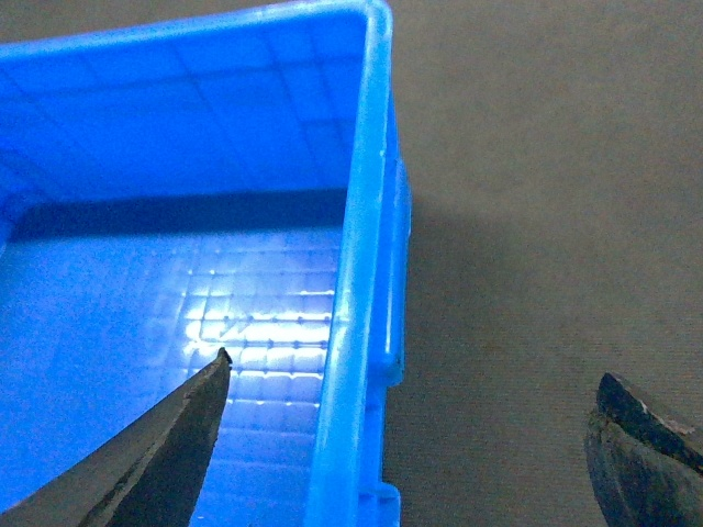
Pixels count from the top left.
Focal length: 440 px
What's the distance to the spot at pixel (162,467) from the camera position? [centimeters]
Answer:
7.3 cm
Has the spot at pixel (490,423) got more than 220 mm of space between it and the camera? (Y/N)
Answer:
Y
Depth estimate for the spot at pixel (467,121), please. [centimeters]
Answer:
43.6 cm
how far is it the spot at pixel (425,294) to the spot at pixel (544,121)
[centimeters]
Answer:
21.7 cm
